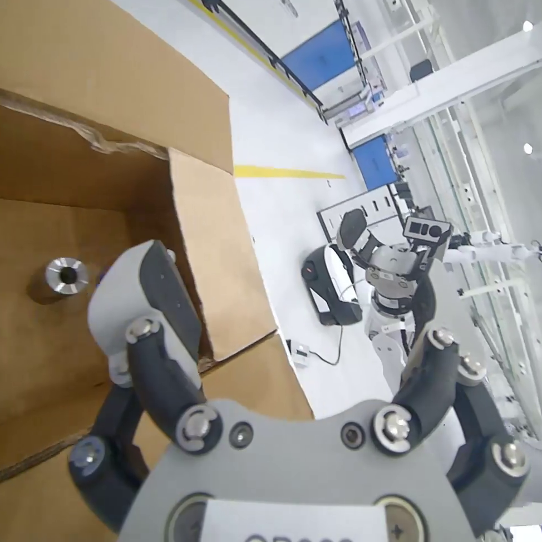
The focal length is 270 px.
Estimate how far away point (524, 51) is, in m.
5.481
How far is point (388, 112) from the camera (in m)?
6.873
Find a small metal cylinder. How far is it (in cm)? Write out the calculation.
Location: (59, 279)
Edges: (66, 257), (66, 296)
Span in pixels = 296 - 257 = 39 px
Real span ~ 3.9 cm
Depth = focal length * real span / span in pixels = 270 * 3.9 / 39 = 27.0 cm
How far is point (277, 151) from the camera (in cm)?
277.6
